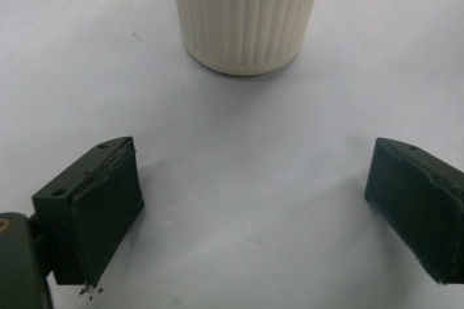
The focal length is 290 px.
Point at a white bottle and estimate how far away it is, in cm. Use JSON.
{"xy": [243, 34], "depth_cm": 10.5}
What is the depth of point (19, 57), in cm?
12.6
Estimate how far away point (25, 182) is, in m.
0.103
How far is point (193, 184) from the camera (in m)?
0.104
